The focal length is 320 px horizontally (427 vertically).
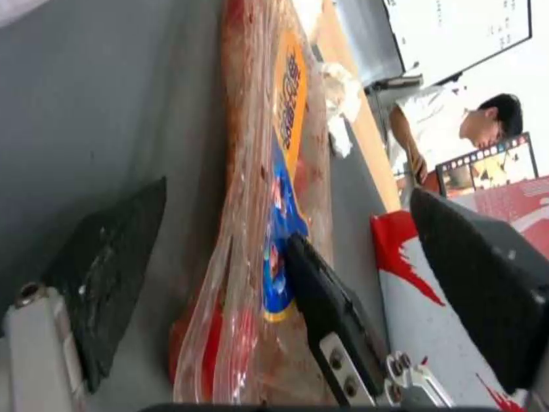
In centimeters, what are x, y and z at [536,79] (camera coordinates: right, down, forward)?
(240.5, -87.8, 299.0)

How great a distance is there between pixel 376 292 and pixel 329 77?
214mm

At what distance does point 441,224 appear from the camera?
11.0 cm

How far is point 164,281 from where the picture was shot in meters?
0.118

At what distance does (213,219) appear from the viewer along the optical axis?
15.0 centimetres

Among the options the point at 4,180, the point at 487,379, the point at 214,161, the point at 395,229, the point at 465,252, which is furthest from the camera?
the point at 395,229

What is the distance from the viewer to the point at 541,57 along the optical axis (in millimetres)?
2856

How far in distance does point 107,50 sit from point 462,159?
5.245 ft

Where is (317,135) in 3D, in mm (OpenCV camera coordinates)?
(26, -32, 195)

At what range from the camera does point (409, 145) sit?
6.180 feet

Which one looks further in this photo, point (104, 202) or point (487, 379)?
point (487, 379)

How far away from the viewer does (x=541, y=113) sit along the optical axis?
10.507ft

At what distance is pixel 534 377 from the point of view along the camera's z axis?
76mm

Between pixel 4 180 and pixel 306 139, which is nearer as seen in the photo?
pixel 4 180

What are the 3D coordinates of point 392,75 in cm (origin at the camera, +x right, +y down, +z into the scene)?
(115.6, -96.1, 315.6)

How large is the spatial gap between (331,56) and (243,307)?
18.01 inches

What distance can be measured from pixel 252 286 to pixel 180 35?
104 mm

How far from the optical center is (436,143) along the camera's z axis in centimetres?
206.1

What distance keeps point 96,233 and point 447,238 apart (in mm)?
108

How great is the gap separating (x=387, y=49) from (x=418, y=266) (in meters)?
3.002

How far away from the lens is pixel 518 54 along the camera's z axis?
9.386 feet

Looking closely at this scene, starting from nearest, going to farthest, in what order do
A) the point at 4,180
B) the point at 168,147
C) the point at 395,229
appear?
the point at 4,180 < the point at 168,147 < the point at 395,229

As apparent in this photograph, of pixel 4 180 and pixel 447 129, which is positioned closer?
pixel 4 180
